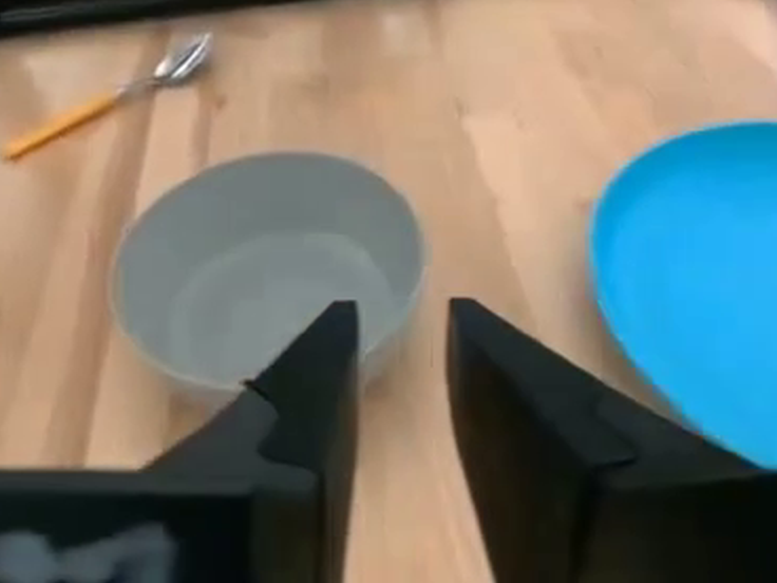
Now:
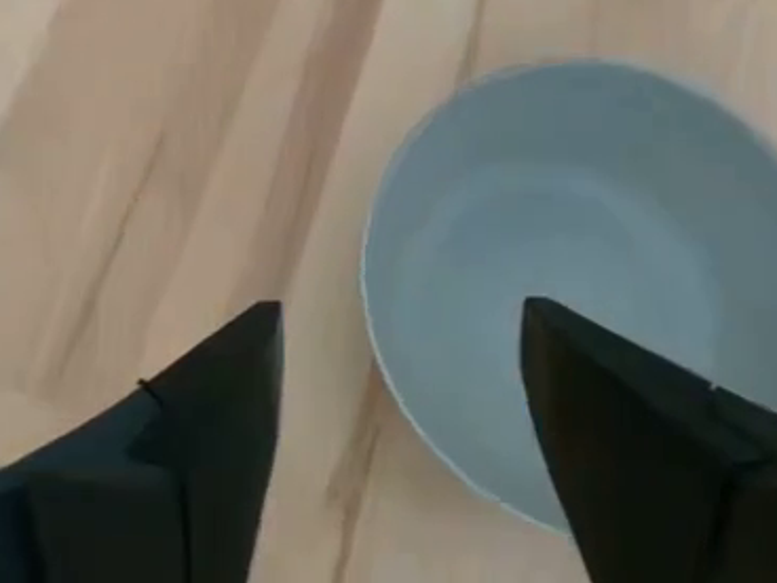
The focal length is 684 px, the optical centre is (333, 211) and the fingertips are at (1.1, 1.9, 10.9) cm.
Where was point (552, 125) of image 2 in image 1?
[242, 207]
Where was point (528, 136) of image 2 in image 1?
[231, 219]
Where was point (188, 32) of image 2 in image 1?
[8, 254]
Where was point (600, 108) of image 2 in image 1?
[262, 185]
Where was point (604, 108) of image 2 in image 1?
[264, 184]
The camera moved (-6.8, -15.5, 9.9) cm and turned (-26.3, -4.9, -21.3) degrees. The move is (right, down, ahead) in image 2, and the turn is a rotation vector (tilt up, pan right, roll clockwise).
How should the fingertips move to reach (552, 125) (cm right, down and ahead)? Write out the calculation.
Same point in image 1: (242, 207)
Lens distortion: small
Corrected for the turn = (242, 207) rotated by (26.3, 4.9, 21.3) degrees = (365, -150)
Disparity in y = -150 - 125 = -275 px
Pixels from centre = -150 - 211 = -361 px
Depth = (focal length · move down - pixels from centre · move ahead) / disparity = (684 · (-15.5) - (-361) · 9.9) / (-275) = (-10602 - (-3573.9)) / (-275) = -7028.1 / (-275) = 25.6 cm
Right of the camera = (x - centre x) · depth / focal length = (552 - 333) · 25.6 / 684 = 8.2 cm
Down from the camera = (y - centre y) · depth / focal length = (125 - 211) · 25.6 / 684 = -3.2 cm
Offset = (right, down, depth) - fingertips = (8.2, -3.2, 25.6) - (1.1, 1.9, 10.9) = (7.1, -5.1, 14.7) cm
Between the fingers? no
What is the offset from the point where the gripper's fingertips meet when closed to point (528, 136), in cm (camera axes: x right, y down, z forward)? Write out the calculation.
Same point in image 1: (231, 219)
Lens distortion: small
Corrected for the turn = (231, 219) rotated by (26.3, 4.9, 21.3) degrees = (349, -141)
Disparity in y = -141 - 136 = -277 px
Pixels from centre = -141 - 211 = -352 px
Depth = (focal length · move down - pixels from centre · move ahead) / disparity = (684 · (-15.5) - (-352) · 9.9) / (-277) = (-10602 - (-3484.8)) / (-277) = -7117.2 / (-277) = 25.7 cm
Right of the camera = (x - centre x) · depth / focal length = (528 - 333) · 25.7 / 684 = 7.3 cm
Down from the camera = (y - centre y) · depth / focal length = (136 - 211) · 25.7 / 684 = -2.8 cm
Offset = (right, down, depth) - fingertips = (7.3, -2.8, 25.7) - (1.1, 1.9, 10.9) = (6.2, -4.7, 14.8) cm
Between the fingers? no
